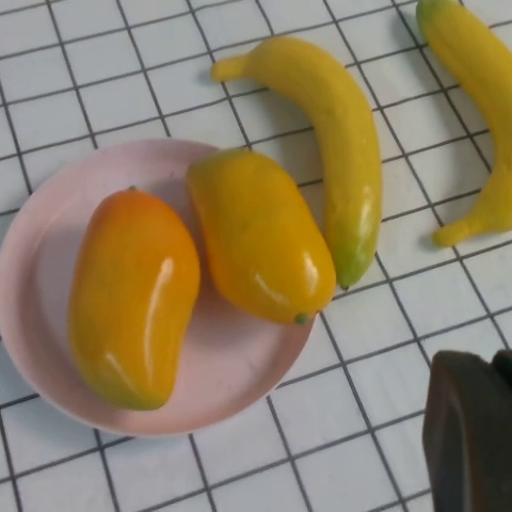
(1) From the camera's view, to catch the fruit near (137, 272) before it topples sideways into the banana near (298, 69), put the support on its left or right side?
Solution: right
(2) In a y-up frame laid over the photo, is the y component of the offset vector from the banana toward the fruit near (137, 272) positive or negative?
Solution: negative
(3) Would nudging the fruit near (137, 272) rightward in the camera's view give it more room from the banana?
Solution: no
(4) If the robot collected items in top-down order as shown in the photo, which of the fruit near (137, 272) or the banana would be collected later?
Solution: the fruit
